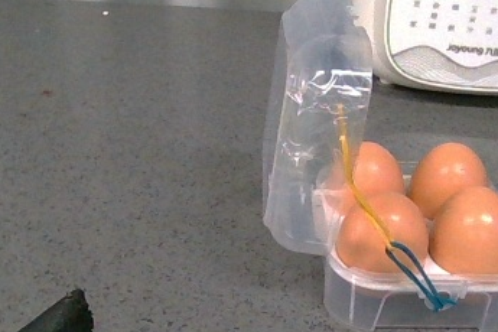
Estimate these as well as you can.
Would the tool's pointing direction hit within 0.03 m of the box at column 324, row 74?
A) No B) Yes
B

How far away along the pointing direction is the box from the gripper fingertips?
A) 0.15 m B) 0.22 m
A

